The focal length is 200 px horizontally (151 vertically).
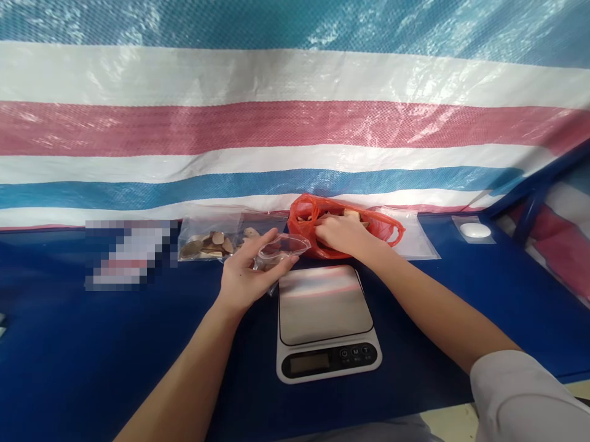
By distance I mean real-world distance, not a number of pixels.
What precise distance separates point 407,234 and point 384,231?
7.7 centimetres

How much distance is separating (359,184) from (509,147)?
29.4 cm

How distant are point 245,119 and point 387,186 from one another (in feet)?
0.942

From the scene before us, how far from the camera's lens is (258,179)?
1.222ft

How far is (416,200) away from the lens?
17.02 inches

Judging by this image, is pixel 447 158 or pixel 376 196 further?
pixel 376 196

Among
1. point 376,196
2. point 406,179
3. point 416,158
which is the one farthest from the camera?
point 376,196

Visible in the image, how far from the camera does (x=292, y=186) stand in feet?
1.295

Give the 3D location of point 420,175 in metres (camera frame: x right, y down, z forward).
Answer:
(0.252, -0.121, 0.356)

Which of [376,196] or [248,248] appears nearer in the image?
[248,248]

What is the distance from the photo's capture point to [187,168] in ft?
1.061

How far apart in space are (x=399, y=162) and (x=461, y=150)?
11.8 cm

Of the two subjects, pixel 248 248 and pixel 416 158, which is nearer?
pixel 248 248

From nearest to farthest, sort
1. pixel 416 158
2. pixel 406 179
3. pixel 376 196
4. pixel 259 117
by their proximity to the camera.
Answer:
pixel 259 117
pixel 416 158
pixel 406 179
pixel 376 196

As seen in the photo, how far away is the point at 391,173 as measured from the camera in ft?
1.127

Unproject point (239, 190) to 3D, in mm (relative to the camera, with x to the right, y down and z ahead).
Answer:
(-102, -78, 401)

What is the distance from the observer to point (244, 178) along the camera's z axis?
368 mm

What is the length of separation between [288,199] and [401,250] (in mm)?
279

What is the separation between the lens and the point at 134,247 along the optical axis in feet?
1.339

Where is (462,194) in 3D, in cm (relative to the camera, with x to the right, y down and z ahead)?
(39.7, -8.3, 40.2)

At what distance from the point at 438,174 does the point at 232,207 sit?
1.447 ft

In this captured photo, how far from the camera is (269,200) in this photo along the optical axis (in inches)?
16.77

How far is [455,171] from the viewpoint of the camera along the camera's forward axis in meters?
0.354
